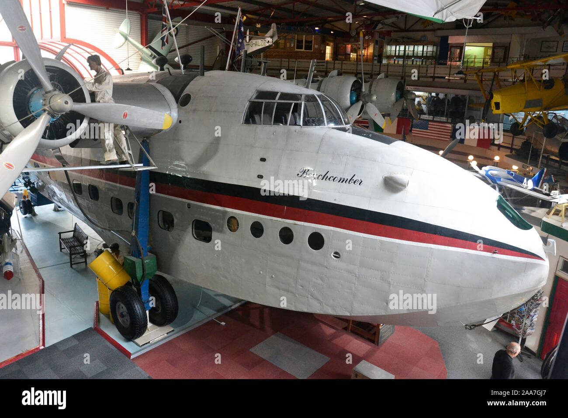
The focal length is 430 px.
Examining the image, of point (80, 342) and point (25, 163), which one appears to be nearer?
point (25, 163)

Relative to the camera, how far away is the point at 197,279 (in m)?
8.77

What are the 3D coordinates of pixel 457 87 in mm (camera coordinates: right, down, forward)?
(10375, -7269, 25484)

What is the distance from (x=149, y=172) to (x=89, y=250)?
278 inches

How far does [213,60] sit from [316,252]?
1261 inches

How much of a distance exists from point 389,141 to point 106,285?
6.98m

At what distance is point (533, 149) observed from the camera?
73.1 ft

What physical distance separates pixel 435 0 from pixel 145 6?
71.9 ft

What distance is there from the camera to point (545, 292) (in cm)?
1016

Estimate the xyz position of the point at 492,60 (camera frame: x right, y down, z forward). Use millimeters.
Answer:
(15273, -10882, 31297)

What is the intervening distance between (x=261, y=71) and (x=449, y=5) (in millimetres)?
4631

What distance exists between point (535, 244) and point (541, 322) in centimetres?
457

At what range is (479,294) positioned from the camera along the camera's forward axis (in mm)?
6602

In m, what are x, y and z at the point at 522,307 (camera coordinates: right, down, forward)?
(5.59, 2.30, 10.00)

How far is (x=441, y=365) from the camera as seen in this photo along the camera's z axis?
938cm

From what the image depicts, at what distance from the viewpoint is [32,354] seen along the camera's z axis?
9133 millimetres

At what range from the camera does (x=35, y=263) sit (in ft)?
43.4

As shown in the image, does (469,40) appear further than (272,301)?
Yes

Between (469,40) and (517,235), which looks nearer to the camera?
(517,235)

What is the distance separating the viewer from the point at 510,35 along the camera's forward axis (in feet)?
87.4

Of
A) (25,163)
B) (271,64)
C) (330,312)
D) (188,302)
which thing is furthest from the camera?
(271,64)

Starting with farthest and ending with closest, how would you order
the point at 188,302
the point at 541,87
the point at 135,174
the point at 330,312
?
the point at 541,87, the point at 188,302, the point at 135,174, the point at 330,312

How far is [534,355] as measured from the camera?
33.6 ft
